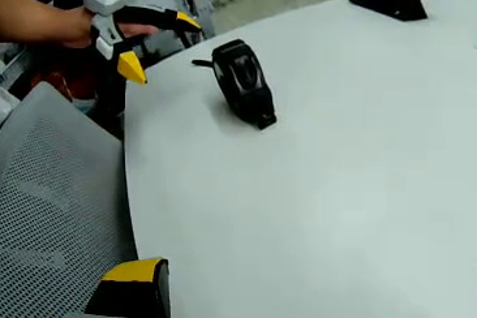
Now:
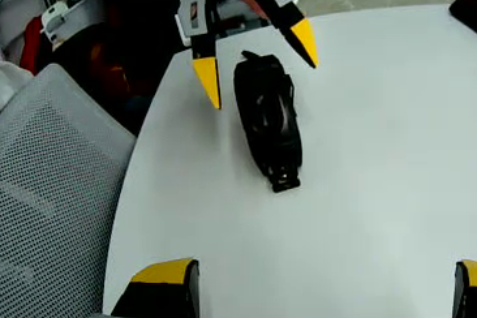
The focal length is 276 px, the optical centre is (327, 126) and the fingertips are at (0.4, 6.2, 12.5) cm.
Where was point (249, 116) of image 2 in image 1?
[233, 76]
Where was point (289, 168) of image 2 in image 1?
[266, 110]
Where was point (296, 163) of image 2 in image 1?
[270, 106]
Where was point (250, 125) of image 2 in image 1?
[234, 86]
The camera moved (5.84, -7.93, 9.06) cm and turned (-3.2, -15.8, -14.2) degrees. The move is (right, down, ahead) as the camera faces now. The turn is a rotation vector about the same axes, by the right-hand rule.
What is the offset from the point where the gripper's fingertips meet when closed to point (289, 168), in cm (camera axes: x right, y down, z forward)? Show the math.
In image 1: (266, 110)
Lens distortion: small
Corrected for the turn = (266, 110) rotated by (3.2, 15.8, 14.2) degrees = (350, 90)
Shift in y = 90 - 168 = -78 px
Pixels from centre = 90 - 126 = -36 px
Depth = (focal length * move down - pixels from centre * move ahead) / shift = (276 * (-7.93) - (-36) * 9.06) / (-78) = (-2188.68 - (-326.16)) / (-78) = -1862.52 / (-78) = 23.9 cm
Right of the camera = (x - centre x) * depth / focal length = (289 - 327) * 23.9 / 276 = -3.3 cm
Down from the camera = (y - centre y) * depth / focal length = (168 - 126) * 23.9 / 276 = 3.6 cm
From the fingertips = (right, down, depth) - fingertips = (-3.3, 3.6, 23.9) - (0.4, 6.2, 12.5) = (-3.7, -2.6, 11.4) cm
Would closing now pinch that exact spot? no
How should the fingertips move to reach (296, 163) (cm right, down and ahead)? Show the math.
In image 1: (270, 106)
Lens distortion: small
Corrected for the turn = (270, 106) rotated by (3.2, 15.8, 14.2) degrees = (355, 87)
Shift in y = 87 - 163 = -76 px
Pixels from centre = 87 - 126 = -39 px
Depth = (focal length * move down - pixels from centre * move ahead) / shift = (276 * (-7.93) - (-39) * 9.06) / (-76) = (-2188.68 - (-353.34)) / (-76) = -1835.34 / (-76) = 24.1 cm
Right of the camera = (x - centre x) * depth / focal length = (296 - 327) * 24.1 / 276 = -2.7 cm
Down from the camera = (y - centre y) * depth / focal length = (163 - 126) * 24.1 / 276 = 3.2 cm
From the fingertips = (right, down, depth) - fingertips = (-2.7, 3.2, 24.1) - (0.4, 6.2, 12.5) = (-3.1, -3.0, 11.6) cm
Would closing now pinch that exact spot? no
